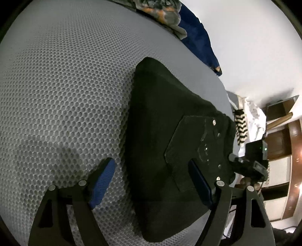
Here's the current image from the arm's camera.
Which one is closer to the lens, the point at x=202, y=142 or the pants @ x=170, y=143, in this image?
the pants @ x=170, y=143

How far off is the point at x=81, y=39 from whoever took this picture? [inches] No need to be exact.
5 inches

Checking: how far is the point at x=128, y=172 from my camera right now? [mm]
120 millimetres

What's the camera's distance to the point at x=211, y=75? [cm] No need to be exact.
46 centimetres

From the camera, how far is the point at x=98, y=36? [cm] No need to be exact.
14 centimetres

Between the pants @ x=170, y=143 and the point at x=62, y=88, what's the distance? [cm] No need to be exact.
14 centimetres

